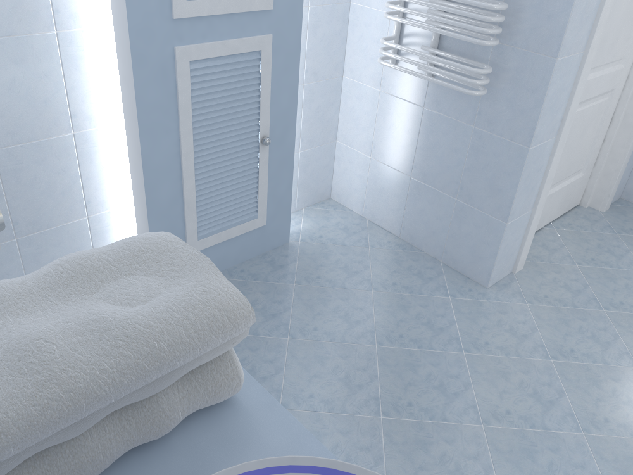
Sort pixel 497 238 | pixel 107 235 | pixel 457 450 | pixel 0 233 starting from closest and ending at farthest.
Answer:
pixel 457 450 < pixel 0 233 < pixel 107 235 < pixel 497 238

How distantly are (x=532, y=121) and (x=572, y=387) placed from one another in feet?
3.20

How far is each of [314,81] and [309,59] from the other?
114mm

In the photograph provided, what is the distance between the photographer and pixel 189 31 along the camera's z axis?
1.82 metres

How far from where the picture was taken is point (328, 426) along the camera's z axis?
179 cm

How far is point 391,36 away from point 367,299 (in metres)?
1.11

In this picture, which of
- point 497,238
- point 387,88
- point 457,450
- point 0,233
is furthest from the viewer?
point 387,88

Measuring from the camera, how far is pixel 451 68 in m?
2.20

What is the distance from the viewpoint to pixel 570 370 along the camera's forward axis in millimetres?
2080

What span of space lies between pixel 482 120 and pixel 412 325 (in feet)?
2.81

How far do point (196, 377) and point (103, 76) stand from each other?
61.4 inches

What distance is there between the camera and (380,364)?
203cm

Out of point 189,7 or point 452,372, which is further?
point 452,372

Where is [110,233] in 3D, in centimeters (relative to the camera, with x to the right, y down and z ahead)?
(-81, -2, 219)

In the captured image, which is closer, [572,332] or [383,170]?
[572,332]

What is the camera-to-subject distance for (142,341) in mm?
554

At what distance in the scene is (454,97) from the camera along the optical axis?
2283 mm

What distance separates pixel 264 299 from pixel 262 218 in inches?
14.5

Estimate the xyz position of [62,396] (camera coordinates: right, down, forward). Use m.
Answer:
(-0.23, 0.14, 0.50)

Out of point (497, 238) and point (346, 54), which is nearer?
point (497, 238)

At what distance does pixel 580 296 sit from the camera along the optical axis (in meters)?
2.48

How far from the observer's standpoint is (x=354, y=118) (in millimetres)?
2734

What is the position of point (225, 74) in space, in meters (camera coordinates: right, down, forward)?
(-0.32, -0.58, 1.99)
